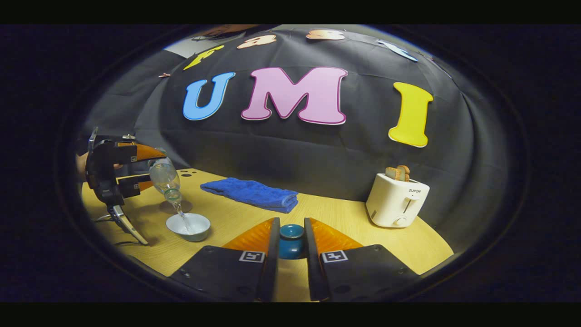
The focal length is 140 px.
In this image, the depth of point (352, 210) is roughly 408 mm.
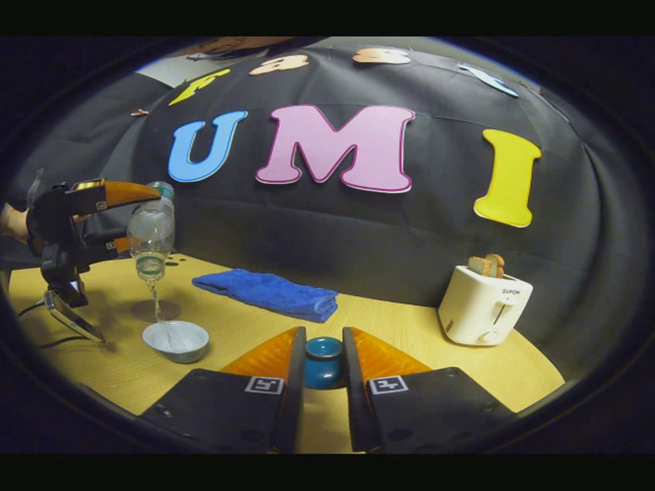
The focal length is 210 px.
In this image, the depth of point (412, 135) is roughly 391 mm.
